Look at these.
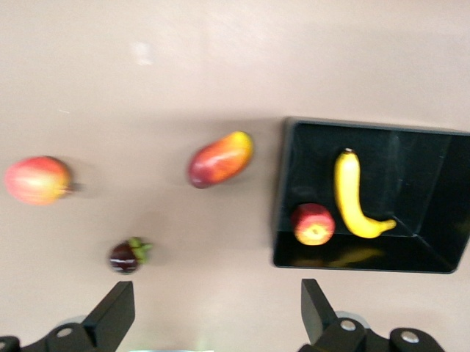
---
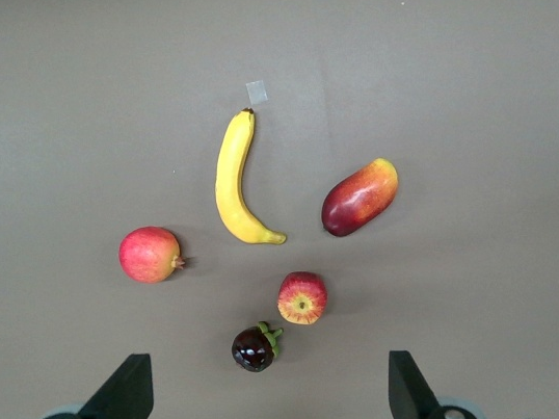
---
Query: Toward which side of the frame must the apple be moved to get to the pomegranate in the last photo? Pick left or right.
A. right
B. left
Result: B.
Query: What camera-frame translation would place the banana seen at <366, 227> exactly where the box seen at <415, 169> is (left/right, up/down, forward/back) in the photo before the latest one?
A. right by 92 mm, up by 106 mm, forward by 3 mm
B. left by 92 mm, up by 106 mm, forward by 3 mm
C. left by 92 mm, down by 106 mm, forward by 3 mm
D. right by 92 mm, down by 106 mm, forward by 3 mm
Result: A.
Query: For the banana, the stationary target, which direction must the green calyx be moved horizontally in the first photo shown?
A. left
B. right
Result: B.
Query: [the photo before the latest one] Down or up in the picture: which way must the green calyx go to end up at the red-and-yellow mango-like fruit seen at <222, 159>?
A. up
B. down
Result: A.
